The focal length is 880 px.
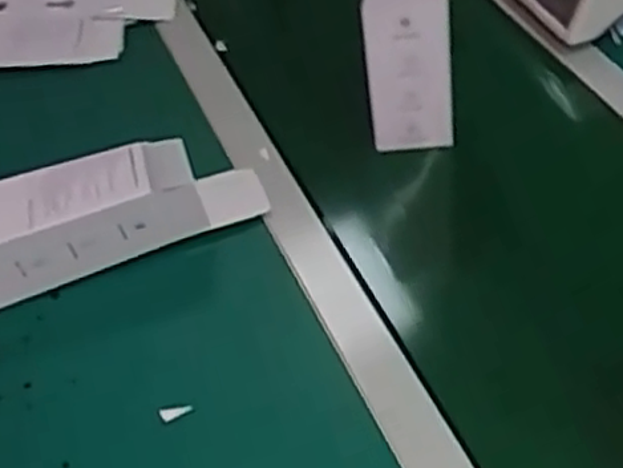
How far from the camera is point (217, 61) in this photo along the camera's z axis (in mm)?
965

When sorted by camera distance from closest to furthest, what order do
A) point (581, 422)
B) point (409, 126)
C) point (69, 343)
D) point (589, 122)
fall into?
point (581, 422) → point (69, 343) → point (409, 126) → point (589, 122)

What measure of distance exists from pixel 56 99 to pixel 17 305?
0.926 feet

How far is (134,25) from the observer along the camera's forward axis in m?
0.984

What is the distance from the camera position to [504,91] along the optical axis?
2.964 ft

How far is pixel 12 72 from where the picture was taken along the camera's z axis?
949mm

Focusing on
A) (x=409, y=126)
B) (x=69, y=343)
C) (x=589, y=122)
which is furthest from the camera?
(x=589, y=122)

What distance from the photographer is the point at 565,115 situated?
915 millimetres

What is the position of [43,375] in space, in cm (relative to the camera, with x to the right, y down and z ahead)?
(-19.5, 10.2, 69.6)

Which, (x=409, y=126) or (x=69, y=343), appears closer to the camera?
(x=69, y=343)

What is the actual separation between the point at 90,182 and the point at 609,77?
0.517 meters

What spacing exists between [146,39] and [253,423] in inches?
19.44

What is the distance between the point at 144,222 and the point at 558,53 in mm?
441

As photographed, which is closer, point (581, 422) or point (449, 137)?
point (581, 422)

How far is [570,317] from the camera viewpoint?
648 mm

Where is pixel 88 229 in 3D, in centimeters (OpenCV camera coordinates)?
(-17.0, -0.5, 71.1)

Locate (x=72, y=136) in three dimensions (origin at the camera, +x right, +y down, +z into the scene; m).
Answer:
(-0.232, -0.098, 0.899)

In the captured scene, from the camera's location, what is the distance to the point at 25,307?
0.738 meters

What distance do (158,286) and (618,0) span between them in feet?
1.659

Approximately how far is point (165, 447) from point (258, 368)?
0.082 m

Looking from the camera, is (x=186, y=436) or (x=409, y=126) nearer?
(x=186, y=436)

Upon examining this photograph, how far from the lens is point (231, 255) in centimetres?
73.8

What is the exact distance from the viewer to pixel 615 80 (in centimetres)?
87.4
